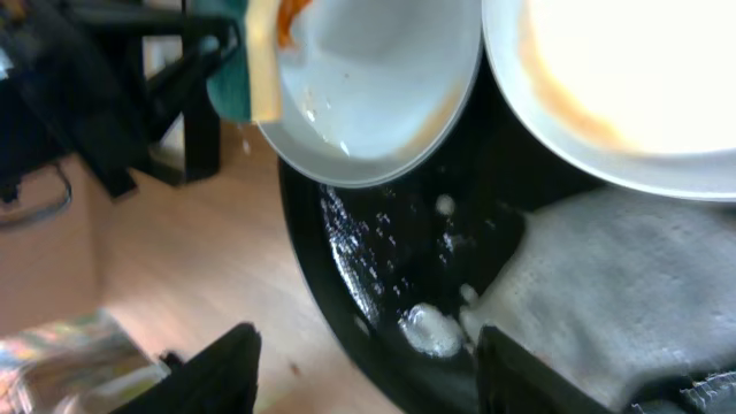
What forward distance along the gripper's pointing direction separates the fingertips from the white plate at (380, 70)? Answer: Roughly 7.8 in.
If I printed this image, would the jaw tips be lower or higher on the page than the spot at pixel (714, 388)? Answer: In the image, the jaw tips appear higher than the spot at pixel (714, 388).
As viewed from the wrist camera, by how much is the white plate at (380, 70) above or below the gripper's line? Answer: 2.0 in up in the wrist view.
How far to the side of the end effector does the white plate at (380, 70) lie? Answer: About 0.4 in to the right, I think.
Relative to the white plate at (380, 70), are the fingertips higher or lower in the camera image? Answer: In the camera image, the fingertips appear lower than the white plate at (380, 70).
